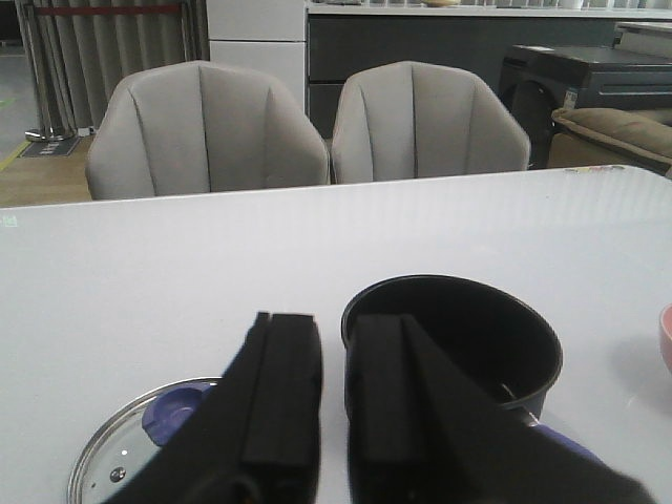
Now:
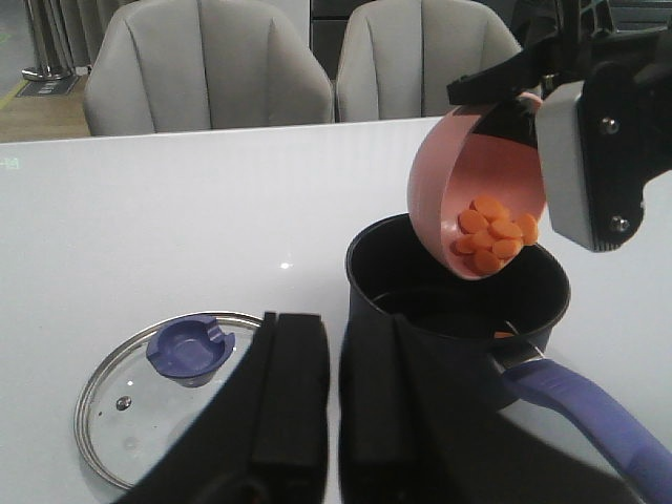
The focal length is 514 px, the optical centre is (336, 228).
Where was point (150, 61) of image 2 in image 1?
[152, 127]
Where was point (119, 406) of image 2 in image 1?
[113, 478]
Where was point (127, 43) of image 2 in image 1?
[130, 110]
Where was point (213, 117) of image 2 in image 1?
[212, 179]
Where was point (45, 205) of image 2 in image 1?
[45, 269]
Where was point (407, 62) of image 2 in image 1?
[400, 125]
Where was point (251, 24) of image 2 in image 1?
[250, 92]
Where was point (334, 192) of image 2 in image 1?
[330, 253]
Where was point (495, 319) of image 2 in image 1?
[492, 381]
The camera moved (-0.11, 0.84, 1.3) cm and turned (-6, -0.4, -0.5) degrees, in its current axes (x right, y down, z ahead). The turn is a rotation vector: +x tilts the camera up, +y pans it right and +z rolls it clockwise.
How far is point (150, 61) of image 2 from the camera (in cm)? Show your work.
In image 1: (152, 127)
Lens distortion: small
Corrected for the turn = (152, 127) rotated by (6, 0.4, 0.5) degrees = (152, 68)
Parallax in y = 68 - 61 = 7 px, too small to triangulate
Estimated depth ≈ 105.0 cm
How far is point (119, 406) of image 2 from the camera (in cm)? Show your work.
In image 1: (113, 478)
Lens distortion: small
Corrected for the turn = (113, 478) rotated by (6, 0.4, 0.5) degrees = (125, 412)
Parallax in x = 125 - 119 = 6 px, too small to triangulate
Estimated depth ≈ 39.3 cm
